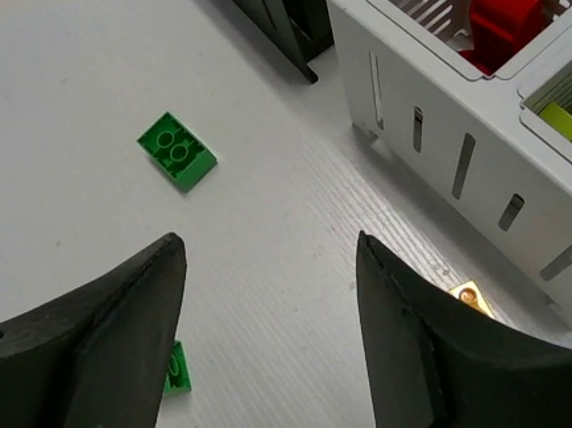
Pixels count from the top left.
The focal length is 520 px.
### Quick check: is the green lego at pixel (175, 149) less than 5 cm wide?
yes

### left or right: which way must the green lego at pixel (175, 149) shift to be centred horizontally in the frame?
right

